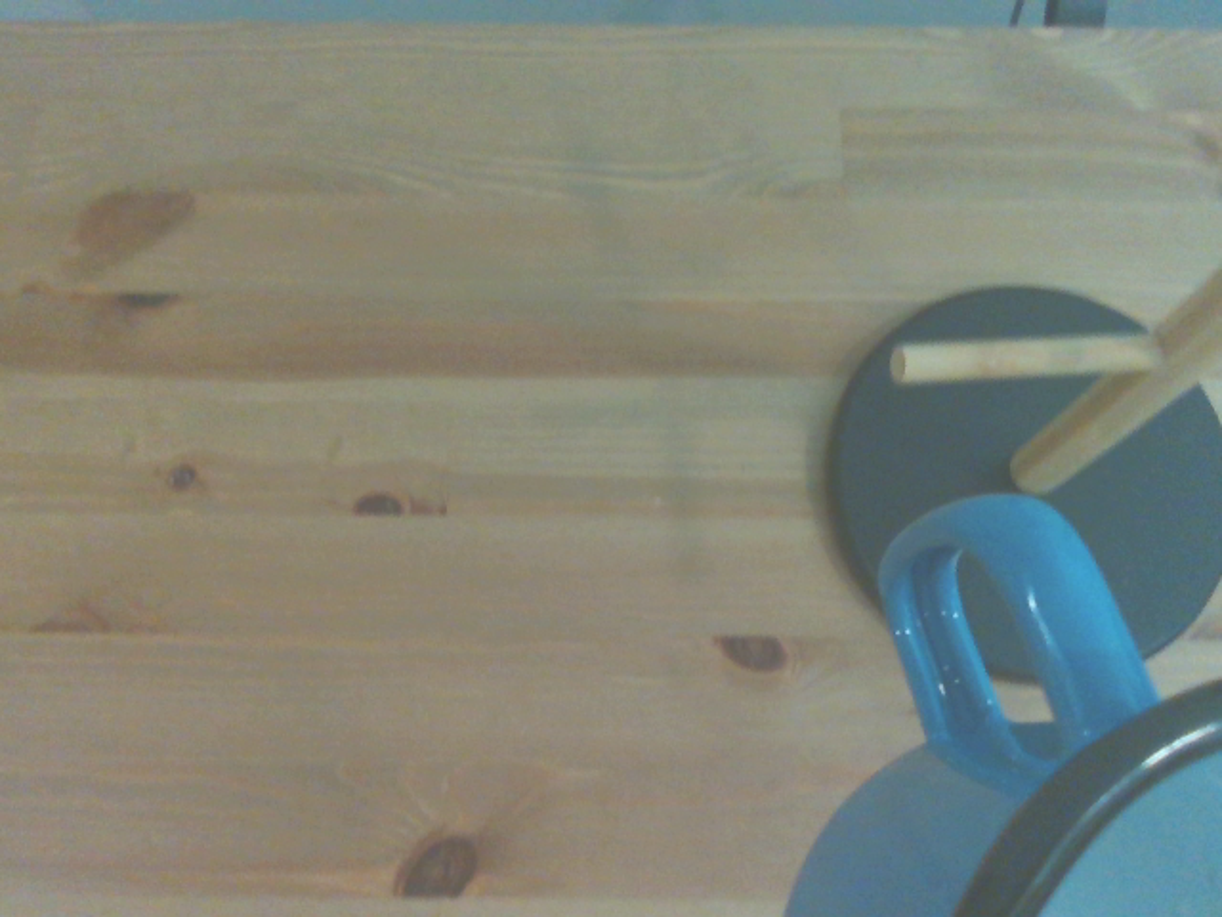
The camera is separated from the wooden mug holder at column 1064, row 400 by 46.4cm.
